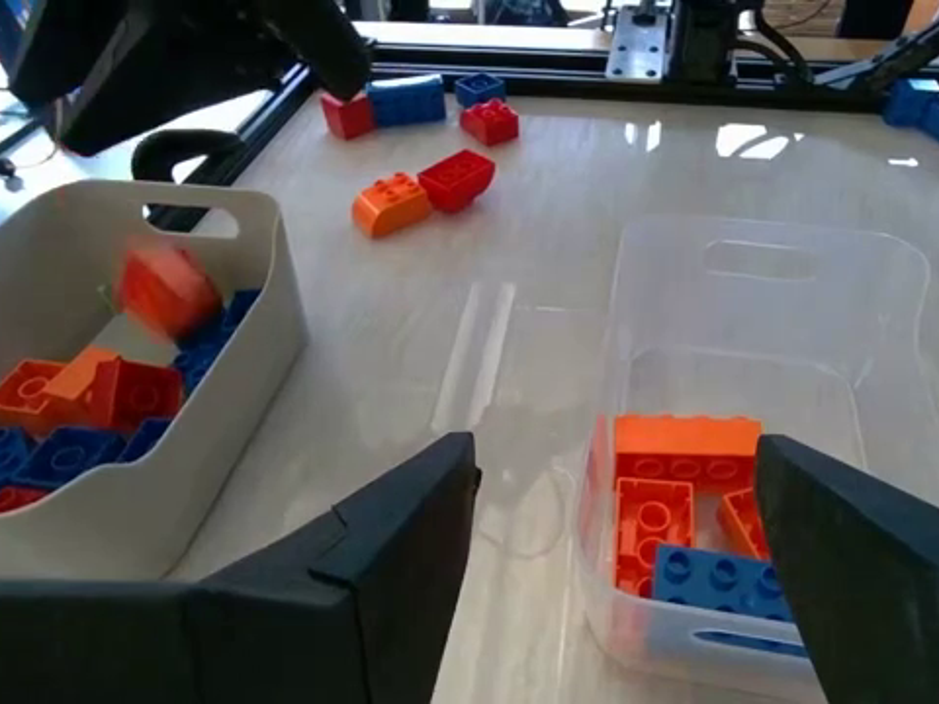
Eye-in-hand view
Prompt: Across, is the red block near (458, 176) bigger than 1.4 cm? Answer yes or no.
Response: Yes.

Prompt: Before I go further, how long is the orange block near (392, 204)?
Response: ~5.3 cm.

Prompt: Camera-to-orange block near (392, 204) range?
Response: ~43.1 cm.

